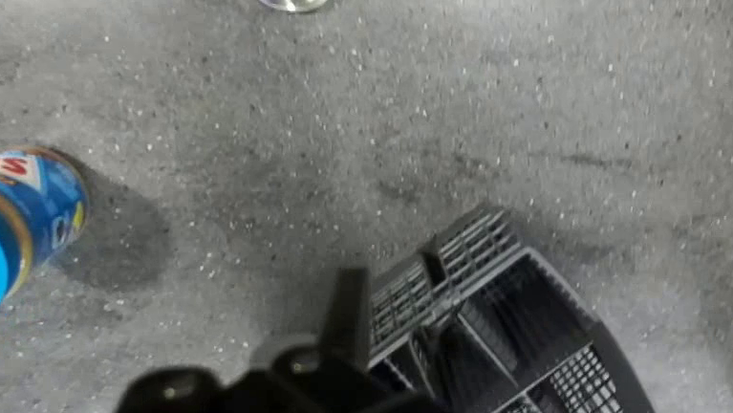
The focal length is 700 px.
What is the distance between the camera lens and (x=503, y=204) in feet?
1.652

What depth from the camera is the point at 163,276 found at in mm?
505

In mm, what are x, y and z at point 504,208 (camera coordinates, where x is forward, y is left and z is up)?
(505, -101, -2)

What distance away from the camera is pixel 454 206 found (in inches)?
19.74

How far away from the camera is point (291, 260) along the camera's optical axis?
1.659 ft

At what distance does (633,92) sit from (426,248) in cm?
18.4

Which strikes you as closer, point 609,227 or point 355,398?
point 355,398

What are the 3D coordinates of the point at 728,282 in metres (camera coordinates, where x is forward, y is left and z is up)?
(0.529, -0.284, -0.060)

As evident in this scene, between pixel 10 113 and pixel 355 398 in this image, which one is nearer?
pixel 355 398

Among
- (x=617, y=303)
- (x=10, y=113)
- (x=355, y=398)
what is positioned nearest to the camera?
(x=355, y=398)

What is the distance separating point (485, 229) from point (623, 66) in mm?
150

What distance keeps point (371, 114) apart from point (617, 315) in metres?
0.249

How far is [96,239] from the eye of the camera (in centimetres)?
49.6

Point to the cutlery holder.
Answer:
(537,305)

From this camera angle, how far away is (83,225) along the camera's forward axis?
480 millimetres

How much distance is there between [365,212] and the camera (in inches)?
19.63

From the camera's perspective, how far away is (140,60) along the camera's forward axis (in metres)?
0.465

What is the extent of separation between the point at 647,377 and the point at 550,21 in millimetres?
293
